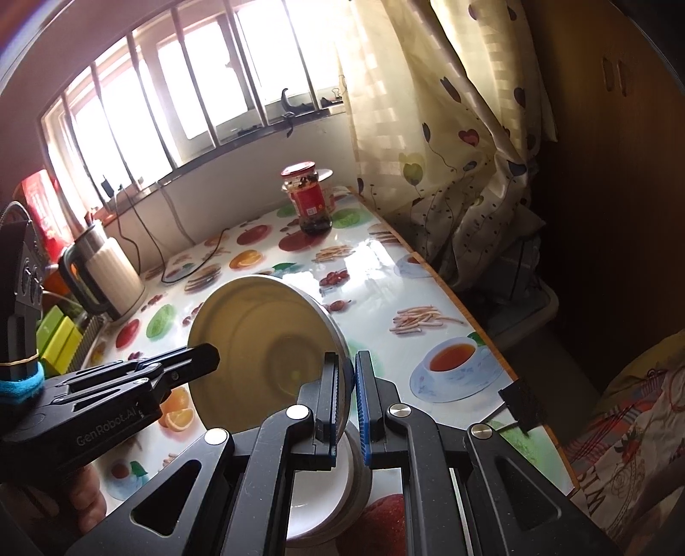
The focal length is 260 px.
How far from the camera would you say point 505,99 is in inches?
19.68

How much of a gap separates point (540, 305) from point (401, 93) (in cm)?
66.0

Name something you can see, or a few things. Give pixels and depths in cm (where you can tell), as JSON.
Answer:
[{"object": "worktop", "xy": [386, 257], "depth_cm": 39.3}, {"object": "lifted bowl", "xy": [256, 343], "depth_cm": 16.0}, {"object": "jar", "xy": [307, 196], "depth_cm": 45.7}, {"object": "cream electric kettle", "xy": [112, 273]}]

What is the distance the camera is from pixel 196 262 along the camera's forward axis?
577 millimetres

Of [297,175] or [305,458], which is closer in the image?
[305,458]

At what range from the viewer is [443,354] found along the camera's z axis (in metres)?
0.251

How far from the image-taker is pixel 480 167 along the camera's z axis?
48.4cm

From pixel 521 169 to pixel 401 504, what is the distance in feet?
1.889

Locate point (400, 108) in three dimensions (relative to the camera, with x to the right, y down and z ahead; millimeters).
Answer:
(115, -363, 423)

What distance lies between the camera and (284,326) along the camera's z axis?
6.11 inches

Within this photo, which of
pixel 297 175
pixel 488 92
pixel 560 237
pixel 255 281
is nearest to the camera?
pixel 255 281

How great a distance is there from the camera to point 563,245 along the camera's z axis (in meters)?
0.624

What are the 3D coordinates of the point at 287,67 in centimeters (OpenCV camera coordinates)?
(-15.5, -62.9, 52.9)

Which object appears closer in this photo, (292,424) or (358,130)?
(292,424)

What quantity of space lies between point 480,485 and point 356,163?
654 mm

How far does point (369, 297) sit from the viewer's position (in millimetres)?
340

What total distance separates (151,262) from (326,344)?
790 mm

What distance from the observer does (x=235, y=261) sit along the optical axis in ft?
1.695
